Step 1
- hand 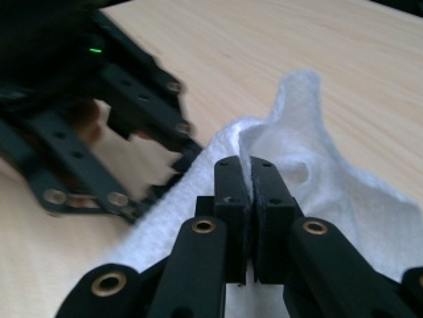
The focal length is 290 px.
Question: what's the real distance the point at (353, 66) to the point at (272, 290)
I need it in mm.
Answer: ~288 millimetres

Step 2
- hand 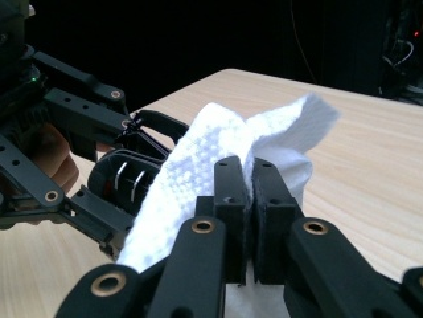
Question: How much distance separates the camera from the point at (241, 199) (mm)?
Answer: ~75 millimetres

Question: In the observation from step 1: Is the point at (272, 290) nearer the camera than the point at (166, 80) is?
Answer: Yes

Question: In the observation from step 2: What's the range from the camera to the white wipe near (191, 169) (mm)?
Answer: ~101 millimetres

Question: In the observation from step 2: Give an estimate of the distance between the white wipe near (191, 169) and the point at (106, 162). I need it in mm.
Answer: ~49 millimetres

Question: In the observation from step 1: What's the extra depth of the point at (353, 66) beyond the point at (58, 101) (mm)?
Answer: ~177 millimetres

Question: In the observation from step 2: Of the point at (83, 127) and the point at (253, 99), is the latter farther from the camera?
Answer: Yes

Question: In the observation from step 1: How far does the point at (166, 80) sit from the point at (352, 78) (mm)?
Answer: ~220 millimetres

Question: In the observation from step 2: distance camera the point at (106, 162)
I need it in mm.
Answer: ~129 millimetres

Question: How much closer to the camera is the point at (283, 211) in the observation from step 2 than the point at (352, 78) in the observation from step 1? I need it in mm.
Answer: 213 millimetres

